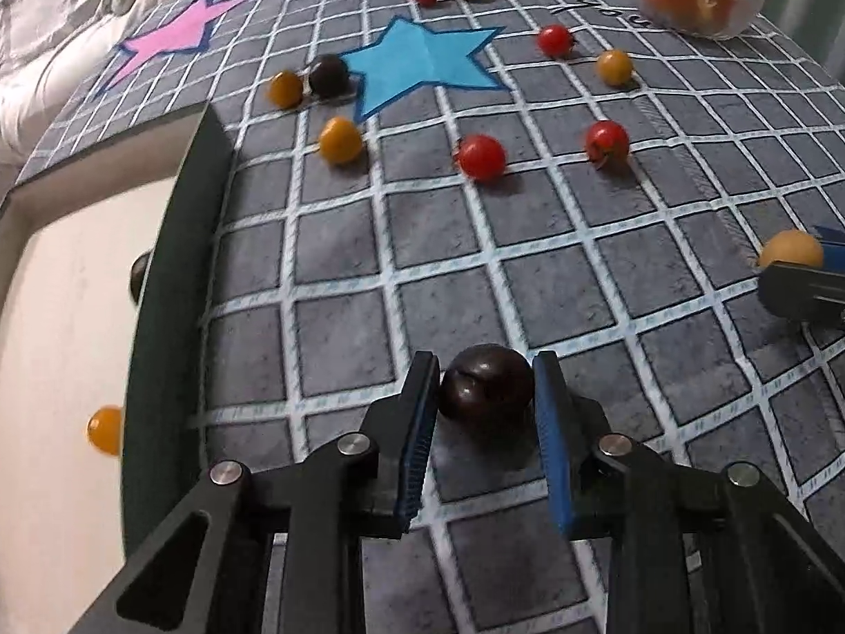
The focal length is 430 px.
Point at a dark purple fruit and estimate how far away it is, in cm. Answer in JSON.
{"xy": [487, 391], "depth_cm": 10.8}
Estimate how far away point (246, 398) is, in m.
0.126
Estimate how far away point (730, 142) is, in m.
0.205
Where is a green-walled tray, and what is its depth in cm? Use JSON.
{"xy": [164, 280], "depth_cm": 12.4}
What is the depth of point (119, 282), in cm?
14.8
